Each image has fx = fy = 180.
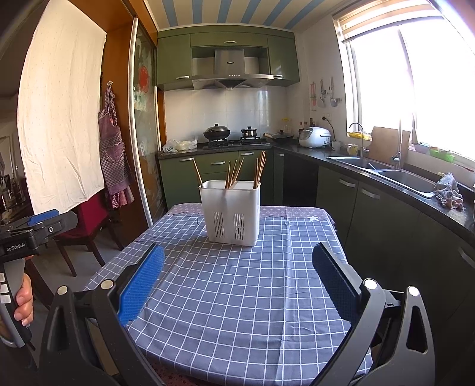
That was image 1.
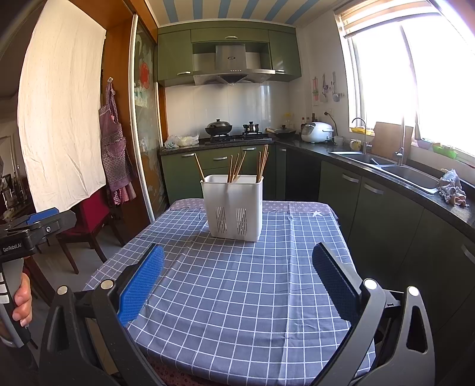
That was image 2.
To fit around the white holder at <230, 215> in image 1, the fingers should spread 14 cm.
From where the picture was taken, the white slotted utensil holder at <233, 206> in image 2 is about 43 cm away.
